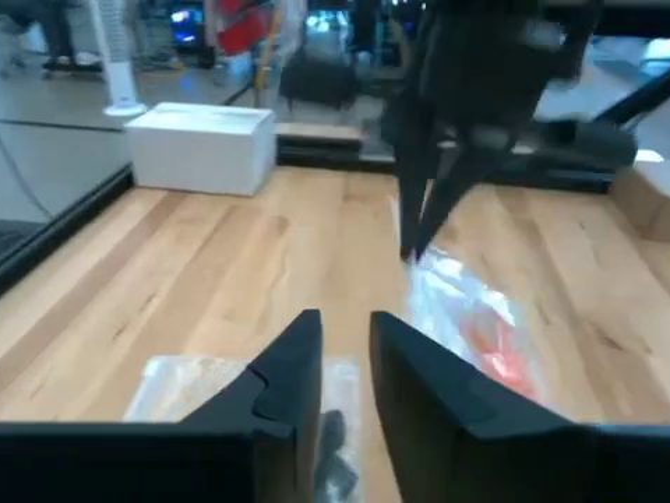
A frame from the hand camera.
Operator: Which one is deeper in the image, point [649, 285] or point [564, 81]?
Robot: point [649, 285]
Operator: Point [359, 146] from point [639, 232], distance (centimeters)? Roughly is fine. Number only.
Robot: 36
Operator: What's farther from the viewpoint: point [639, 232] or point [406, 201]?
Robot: point [639, 232]
